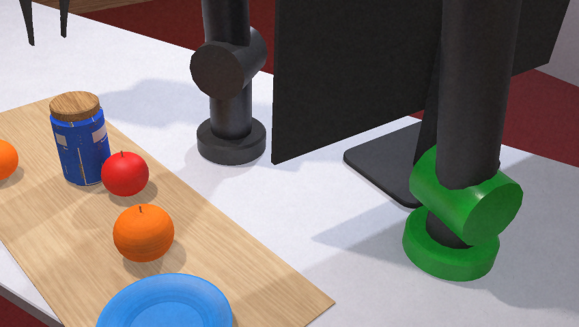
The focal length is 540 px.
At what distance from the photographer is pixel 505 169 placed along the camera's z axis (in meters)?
0.886

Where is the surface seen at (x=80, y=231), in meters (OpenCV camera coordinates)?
(-0.277, 0.090, 0.721)

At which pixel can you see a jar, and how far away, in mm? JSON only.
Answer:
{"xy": [80, 136], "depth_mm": 746}

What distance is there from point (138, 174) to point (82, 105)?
121 millimetres

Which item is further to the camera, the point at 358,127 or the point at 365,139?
the point at 365,139

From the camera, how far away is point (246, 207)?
2.558 ft

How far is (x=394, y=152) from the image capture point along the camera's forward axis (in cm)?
89.5

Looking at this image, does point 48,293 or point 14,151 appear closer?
point 48,293

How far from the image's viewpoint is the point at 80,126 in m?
0.738

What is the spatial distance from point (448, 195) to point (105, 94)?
69.3 cm

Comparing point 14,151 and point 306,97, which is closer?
point 306,97

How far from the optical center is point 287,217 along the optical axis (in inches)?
30.12

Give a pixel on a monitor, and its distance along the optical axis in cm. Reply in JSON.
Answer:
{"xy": [375, 78], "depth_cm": 71.2}

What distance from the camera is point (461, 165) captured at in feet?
1.963

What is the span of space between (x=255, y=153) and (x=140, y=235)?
277mm

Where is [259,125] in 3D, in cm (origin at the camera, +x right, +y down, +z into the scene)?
(-5.0, -6.3, 89.8)

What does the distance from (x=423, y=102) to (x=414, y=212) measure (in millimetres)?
176

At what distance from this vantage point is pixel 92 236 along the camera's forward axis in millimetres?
715

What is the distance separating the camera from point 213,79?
78.6 cm
